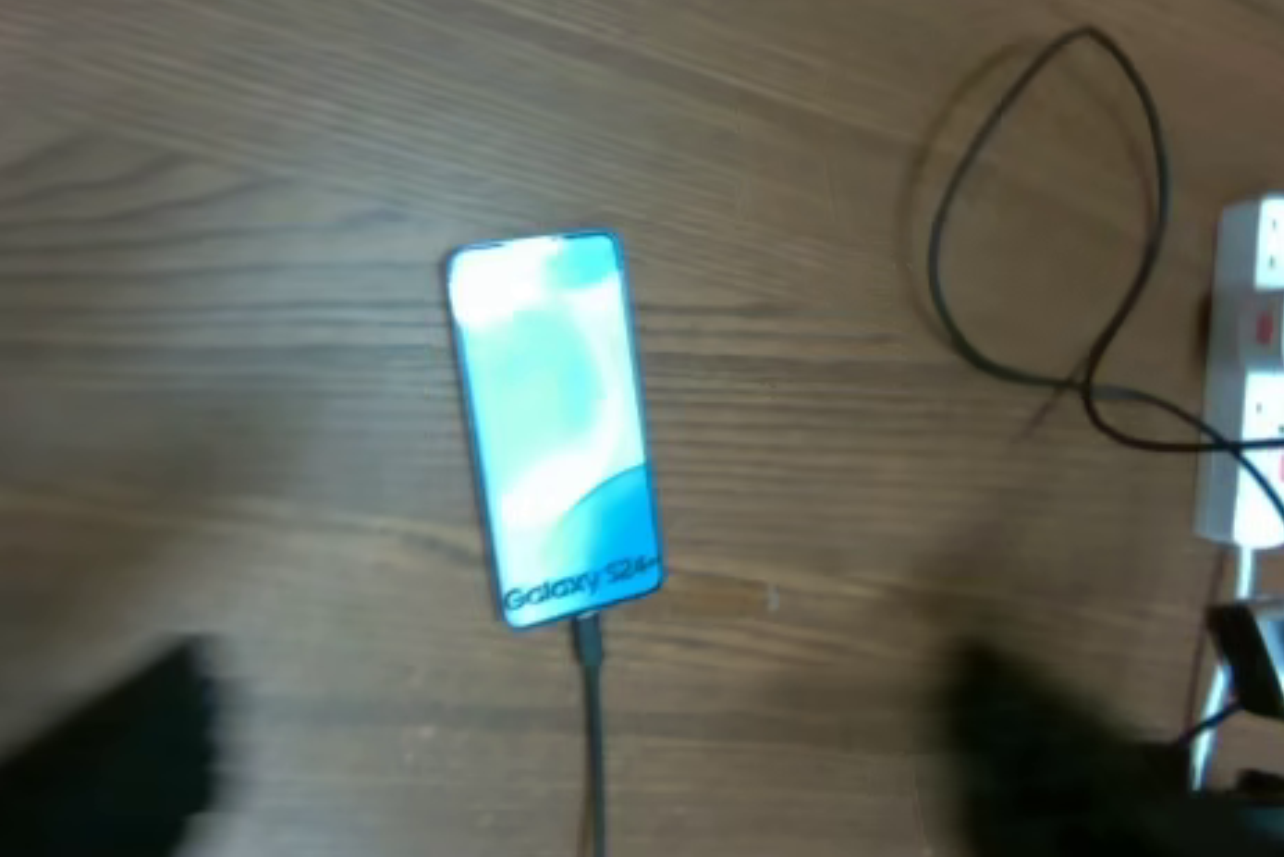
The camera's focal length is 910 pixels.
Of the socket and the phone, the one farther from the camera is the socket.
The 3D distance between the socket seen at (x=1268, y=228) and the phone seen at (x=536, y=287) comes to 458 mm.
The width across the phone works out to 75 mm.
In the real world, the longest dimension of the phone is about 156 mm.
